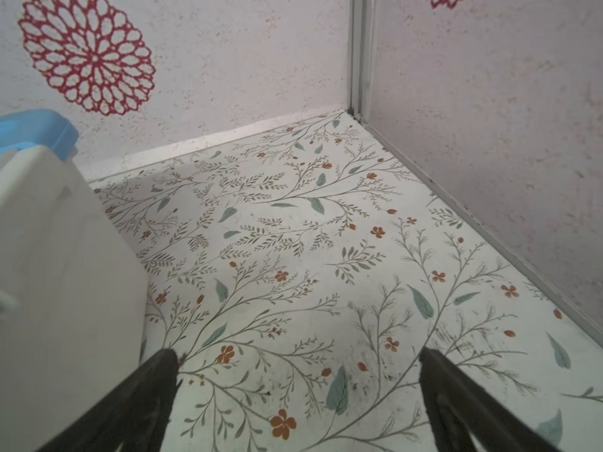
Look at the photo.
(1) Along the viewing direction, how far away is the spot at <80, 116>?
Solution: 441 millimetres.
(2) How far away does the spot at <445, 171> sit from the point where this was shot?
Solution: About 404 millimetres from the camera.
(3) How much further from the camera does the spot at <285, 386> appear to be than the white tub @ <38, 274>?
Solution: It's 66 millimetres deeper.
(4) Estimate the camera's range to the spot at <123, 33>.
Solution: Looks like 391 millimetres.
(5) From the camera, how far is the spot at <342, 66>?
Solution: 529 millimetres or so.
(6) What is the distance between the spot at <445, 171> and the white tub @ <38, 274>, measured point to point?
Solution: Just about 476 millimetres.
